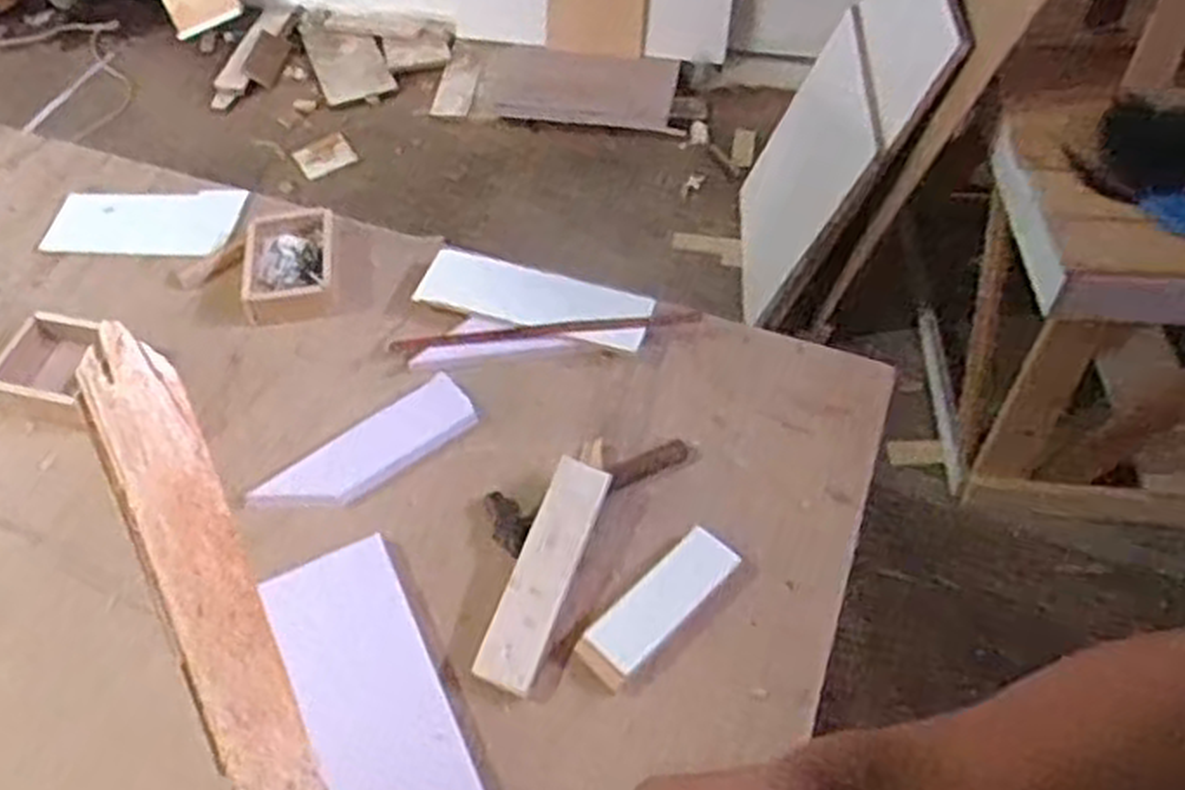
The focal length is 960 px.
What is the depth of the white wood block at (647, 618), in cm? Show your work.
Edge pixels: (590, 671), (724, 542)
Physical size ≈ 14.7 cm
Apparent size = sqrt((724 - 590)^2 + (671 - 542)^2) = 186 px
Depth = focal length * physical size / apparent size = 960 * 14.7 / 186 = 75.9 cm
